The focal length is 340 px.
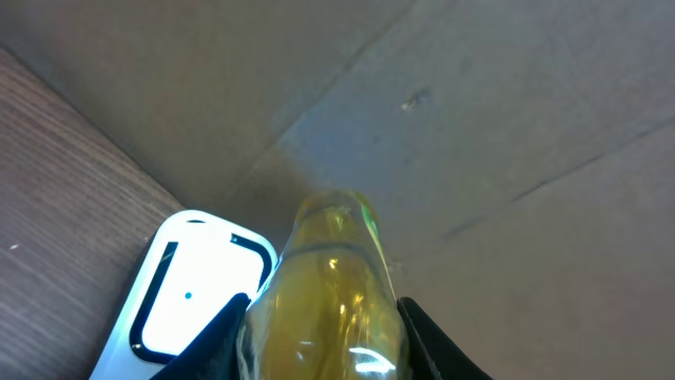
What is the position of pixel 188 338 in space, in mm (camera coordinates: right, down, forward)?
(-87, 89, 201)

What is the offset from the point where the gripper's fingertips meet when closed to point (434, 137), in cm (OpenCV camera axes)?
(6.7, -6.9, 13.5)

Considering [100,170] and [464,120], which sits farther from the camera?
[100,170]

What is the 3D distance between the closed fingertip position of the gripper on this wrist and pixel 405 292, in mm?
232

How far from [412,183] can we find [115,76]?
263 millimetres

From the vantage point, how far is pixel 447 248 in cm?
27.2

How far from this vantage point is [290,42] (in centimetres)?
22.7

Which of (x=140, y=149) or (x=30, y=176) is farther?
(x=140, y=149)

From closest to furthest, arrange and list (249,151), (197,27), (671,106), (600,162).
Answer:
(671,106) → (600,162) → (197,27) → (249,151)

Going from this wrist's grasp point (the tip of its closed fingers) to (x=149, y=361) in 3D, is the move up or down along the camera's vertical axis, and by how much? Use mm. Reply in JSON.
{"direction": "down", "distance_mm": 60}

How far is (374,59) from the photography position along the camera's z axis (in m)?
0.22

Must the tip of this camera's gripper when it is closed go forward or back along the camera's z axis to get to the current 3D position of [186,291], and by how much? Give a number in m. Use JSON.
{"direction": "forward", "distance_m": 0.112}

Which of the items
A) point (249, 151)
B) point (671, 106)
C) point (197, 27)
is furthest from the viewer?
point (249, 151)

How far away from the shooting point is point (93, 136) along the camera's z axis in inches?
11.85

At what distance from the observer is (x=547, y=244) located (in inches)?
9.58

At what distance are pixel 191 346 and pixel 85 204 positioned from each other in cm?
26.4

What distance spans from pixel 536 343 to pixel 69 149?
1.410ft

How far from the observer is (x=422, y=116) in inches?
8.86

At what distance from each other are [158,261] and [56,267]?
9.5 cm

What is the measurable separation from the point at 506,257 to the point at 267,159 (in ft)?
0.66

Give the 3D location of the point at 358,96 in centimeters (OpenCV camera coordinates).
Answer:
(1.6, -6.2, 23.1)

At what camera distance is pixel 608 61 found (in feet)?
0.59

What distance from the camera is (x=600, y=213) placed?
22.1 centimetres

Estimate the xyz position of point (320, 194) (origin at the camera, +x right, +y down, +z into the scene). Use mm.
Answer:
(-12, 5, 276)

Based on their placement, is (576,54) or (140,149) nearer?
(576,54)

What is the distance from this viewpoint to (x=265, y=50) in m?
0.23

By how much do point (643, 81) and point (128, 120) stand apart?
37.3cm
